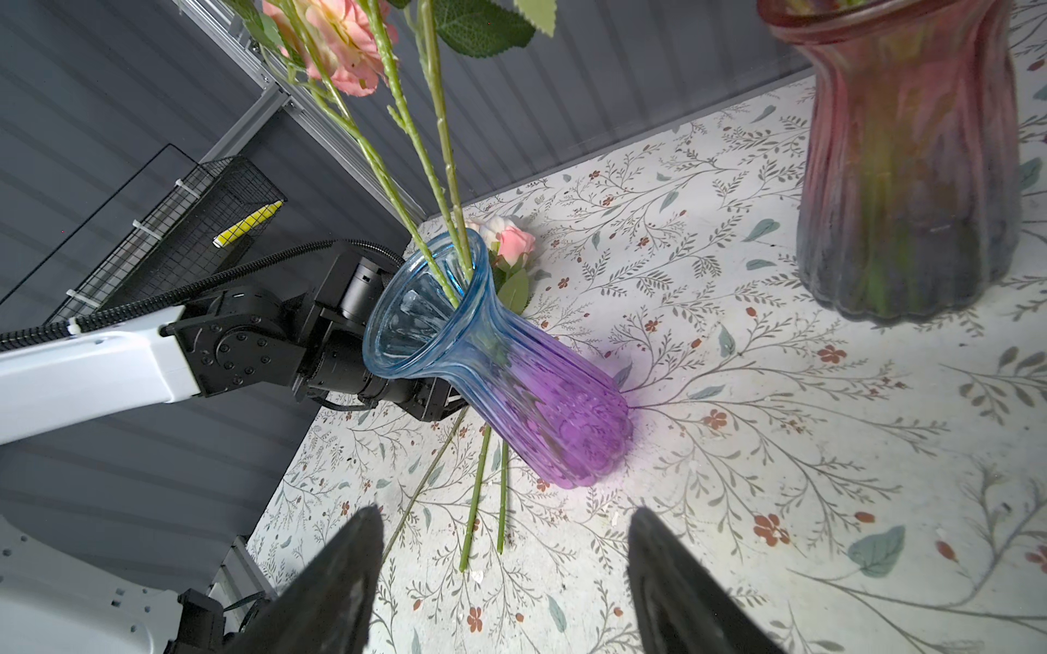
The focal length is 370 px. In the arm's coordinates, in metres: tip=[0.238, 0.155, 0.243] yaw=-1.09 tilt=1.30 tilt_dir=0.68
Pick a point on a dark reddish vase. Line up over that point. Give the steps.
Dark reddish vase: pixel (910, 207)
Spot straight below the gripper: (716, 627)
Offset right in the image ~ 0.178 m
Offset up in the image ~ 0.142 m
Image right, in the arm's axes = (cos(yaw), sin(yaw)) = (cos(-1.09), sin(-1.09)) = (0.462, -0.887)
Image up, in the arm's axes = (-sin(yaw), cos(yaw)) = (0.887, 0.462)
Move = offset right * image right + offset up * image up = 0.178 * (0.462, -0.887) + 0.142 * (0.887, 0.462) = (0.208, -0.092) m
Target = tip + move = (0.238, 0.155) + (0.208, -0.092) = (0.446, 0.063) m
Distance to move = sqrt(0.208**2 + (-0.092)**2) = 0.227 m
Lined up before moving (within 0.02 m)? 0.227 >= 0.02, so no
